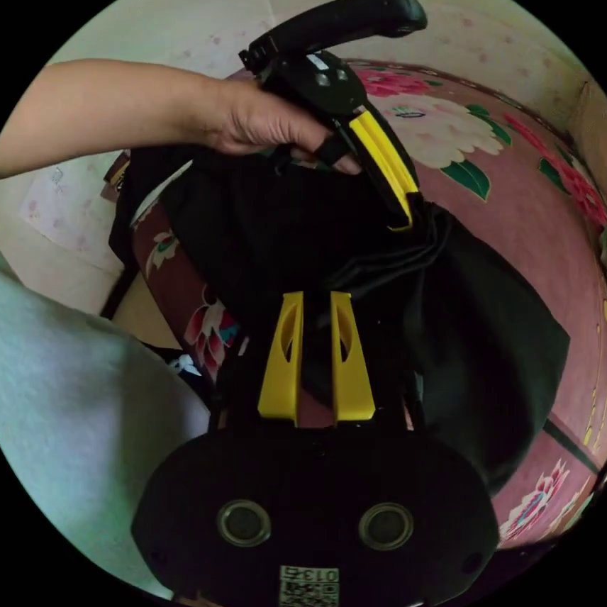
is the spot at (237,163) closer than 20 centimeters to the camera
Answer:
no
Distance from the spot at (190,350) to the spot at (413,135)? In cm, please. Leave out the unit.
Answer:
70.3
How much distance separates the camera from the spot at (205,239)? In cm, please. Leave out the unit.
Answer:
32.2
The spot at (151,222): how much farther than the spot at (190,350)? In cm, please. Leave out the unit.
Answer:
13.9
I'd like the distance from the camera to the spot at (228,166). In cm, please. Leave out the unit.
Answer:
35.2
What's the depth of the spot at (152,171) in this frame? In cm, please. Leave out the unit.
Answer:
43.5
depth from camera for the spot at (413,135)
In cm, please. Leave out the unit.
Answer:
35.2
